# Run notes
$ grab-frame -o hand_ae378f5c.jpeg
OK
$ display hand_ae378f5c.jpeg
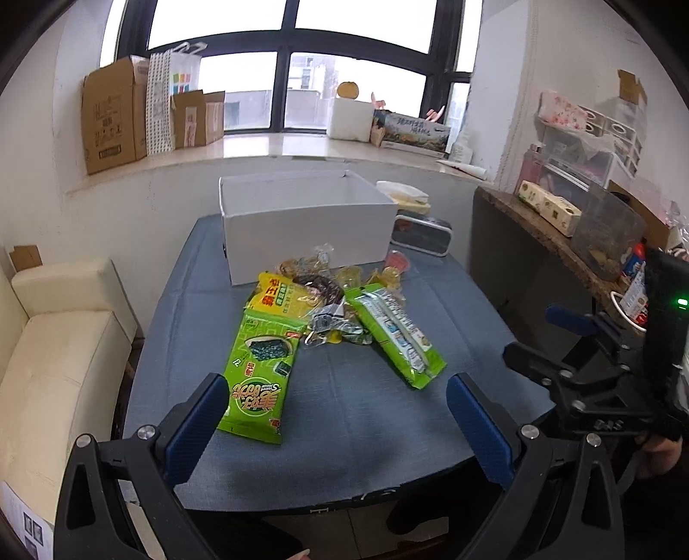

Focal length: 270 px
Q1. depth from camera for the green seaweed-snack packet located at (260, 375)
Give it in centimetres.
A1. 26.0 centimeters

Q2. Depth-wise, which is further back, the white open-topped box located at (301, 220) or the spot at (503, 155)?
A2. the spot at (503, 155)

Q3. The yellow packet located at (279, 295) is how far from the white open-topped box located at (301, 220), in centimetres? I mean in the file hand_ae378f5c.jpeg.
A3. 11.7 centimeters

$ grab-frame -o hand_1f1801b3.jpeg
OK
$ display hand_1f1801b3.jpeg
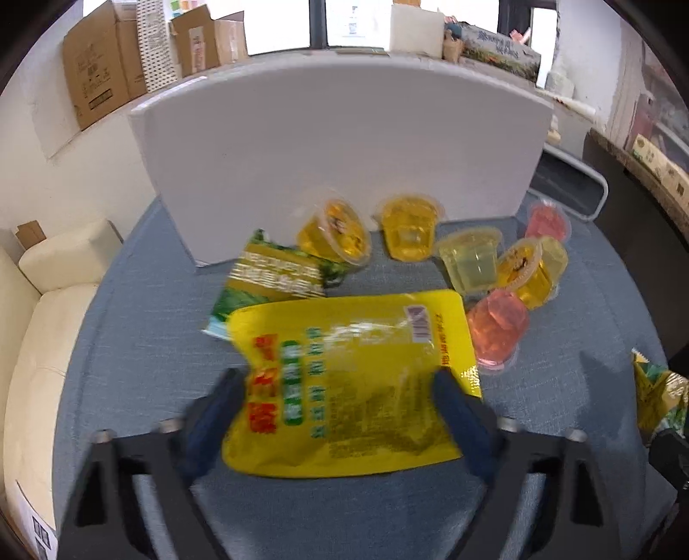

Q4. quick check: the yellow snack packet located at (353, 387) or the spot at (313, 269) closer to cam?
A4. the yellow snack packet located at (353, 387)

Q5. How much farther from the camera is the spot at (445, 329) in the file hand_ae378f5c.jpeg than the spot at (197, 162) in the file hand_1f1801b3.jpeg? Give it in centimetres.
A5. 26.7 centimeters

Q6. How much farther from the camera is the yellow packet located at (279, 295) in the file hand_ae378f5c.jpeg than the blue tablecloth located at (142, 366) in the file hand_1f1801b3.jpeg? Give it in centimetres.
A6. 21.2 centimeters

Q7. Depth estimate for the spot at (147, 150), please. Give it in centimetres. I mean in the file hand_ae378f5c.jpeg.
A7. 64.2 centimeters

